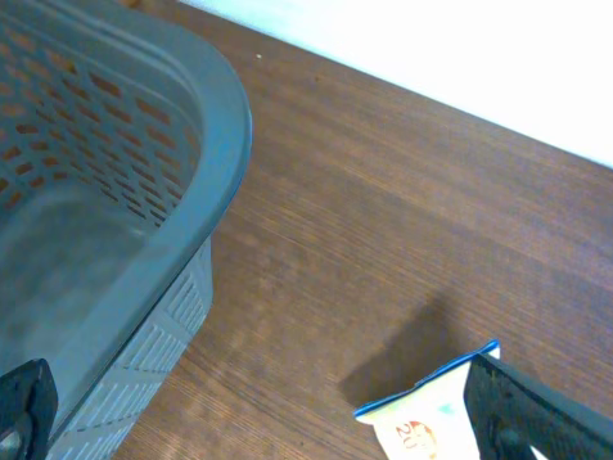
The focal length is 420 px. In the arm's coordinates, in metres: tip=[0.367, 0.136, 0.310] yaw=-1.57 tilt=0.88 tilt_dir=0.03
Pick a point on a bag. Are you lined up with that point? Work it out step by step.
Bag: at (429, 411)
Spot straight below the gripper: (273, 409)
Error right in the image ≈ 0.135 m
Error up in the image ≈ -0.002 m
Image right, in the arm's axes = (cos(yaw), sin(yaw)) = (cos(-1.57), sin(-1.57)) = (0.001, -1.000)
Image up, in the arm's axes = (-sin(yaw), cos(yaw)) = (1.000, 0.001)
Move = error right · image right + error up · image up = 0.135 · (0.001, -1.000) + (-0.002) · (1.000, 0.001) = (-0.002, -0.135) m
New position = tip + move = (0.367, 0.136) + (-0.002, -0.135) = (0.365, 0.001) m
Length of the move = √((-0.002)² + (-0.135)²) = 0.135 m
Lined up (within 0.02 m)? 0.135 ≥ 0.02, so no
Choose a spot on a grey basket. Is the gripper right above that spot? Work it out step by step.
Grey basket: at (45, 193)
Spot straight below the gripper: (273, 409)
Error right in the image ≈ -0.244 m
Error up in the image ≈ 0.212 m
Image right, in the arm's axes = (cos(yaw), sin(yaw)) = (cos(-1.57), sin(-1.57)) = (0.001, -1.000)
Image up, in the arm's axes = (-sin(yaw), cos(yaw)) = (1.000, 0.001)
Move = error right · image right + error up · image up = -0.244 · (0.001, -1.000) + 0.212 · (1.000, 0.001) = (0.212, 0.244) m
New position = tip + move = (0.367, 0.136) + (0.212, 0.244) = (0.579, 0.380) m
Length of the move = √(0.212² + 0.244²) = 0.323 m
Lined up (within 0.02 m)? 0.323 ≥ 0.02, so no
